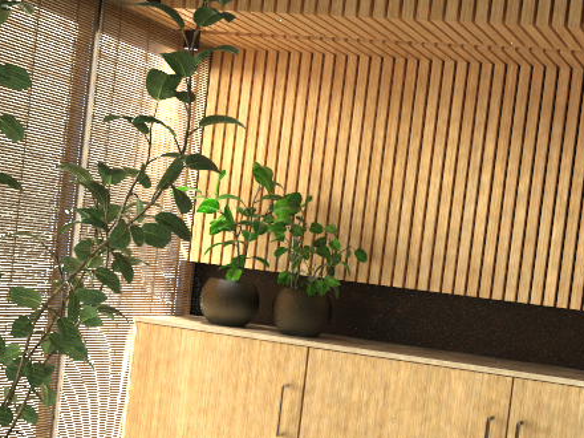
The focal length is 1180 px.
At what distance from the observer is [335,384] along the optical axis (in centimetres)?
683

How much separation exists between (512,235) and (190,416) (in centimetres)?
225

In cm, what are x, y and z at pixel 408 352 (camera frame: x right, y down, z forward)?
(69, 79, 690)

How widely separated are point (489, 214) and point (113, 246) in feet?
10.2

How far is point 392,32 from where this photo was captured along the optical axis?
670cm

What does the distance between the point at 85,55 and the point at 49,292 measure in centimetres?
132

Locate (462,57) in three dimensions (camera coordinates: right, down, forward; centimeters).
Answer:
(104, -97, 718)

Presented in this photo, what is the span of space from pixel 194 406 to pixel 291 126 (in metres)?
1.92

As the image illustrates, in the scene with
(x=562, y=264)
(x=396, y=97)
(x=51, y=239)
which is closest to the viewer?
(x=51, y=239)

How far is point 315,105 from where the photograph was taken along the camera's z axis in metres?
7.66

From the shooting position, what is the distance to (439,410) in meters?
6.57

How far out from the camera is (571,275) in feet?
22.8

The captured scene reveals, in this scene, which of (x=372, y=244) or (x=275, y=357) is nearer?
(x=275, y=357)

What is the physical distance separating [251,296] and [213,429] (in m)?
0.86

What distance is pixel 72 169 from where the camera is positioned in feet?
20.6

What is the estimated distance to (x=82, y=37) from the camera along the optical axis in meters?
6.62

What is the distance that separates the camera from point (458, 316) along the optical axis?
739 cm

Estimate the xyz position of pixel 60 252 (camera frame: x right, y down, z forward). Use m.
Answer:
(-1.27, 0.19, 6.59)

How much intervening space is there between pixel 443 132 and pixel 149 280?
2.07 meters

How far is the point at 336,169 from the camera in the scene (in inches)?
298

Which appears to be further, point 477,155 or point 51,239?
point 477,155

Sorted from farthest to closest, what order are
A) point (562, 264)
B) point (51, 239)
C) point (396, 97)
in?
point (396, 97), point (562, 264), point (51, 239)
